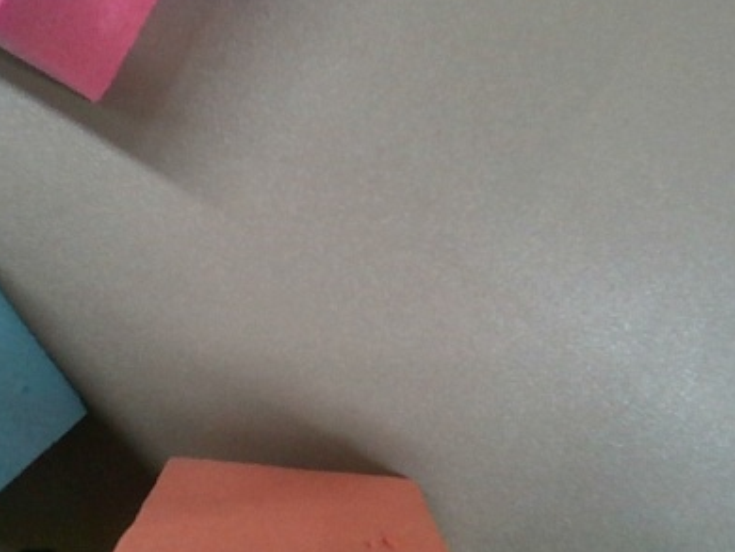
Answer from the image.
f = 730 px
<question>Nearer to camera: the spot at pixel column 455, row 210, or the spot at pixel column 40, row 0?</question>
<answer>The spot at pixel column 40, row 0</answer>
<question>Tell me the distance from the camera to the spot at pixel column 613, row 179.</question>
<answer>7.1 inches</answer>
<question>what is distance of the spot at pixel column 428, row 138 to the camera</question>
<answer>6.9 inches</answer>
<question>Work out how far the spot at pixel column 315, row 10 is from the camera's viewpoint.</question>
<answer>6.7 inches</answer>
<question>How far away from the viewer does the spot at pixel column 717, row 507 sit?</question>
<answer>7.3 inches</answer>
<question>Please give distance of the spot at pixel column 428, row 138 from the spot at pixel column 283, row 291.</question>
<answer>2.0 inches</answer>
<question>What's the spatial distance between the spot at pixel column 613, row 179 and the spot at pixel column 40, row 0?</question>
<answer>5.1 inches</answer>
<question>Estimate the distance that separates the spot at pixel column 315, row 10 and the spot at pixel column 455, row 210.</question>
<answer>2.2 inches</answer>
